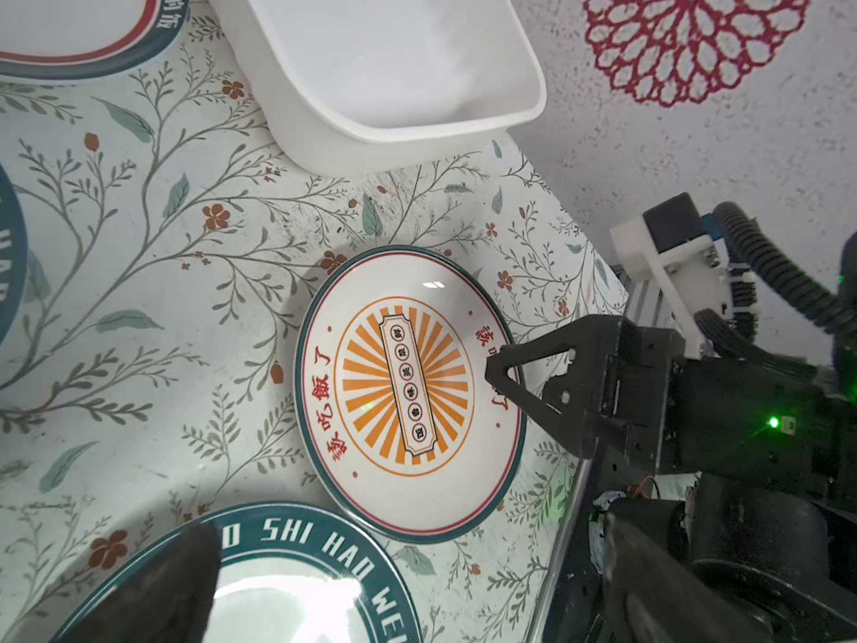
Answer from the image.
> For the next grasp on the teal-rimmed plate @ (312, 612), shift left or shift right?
The teal-rimmed plate @ (312, 612)? left.
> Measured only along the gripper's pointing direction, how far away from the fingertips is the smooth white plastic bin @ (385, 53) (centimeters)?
About 34.0cm along the axis.
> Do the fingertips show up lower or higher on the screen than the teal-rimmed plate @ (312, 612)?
In the image, the fingertips appear higher than the teal-rimmed plate @ (312, 612).
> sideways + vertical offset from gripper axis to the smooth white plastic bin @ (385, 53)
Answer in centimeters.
You'd move 2.6cm left and 11.5cm up.
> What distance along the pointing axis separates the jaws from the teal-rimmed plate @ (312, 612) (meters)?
Estimated 0.062m.
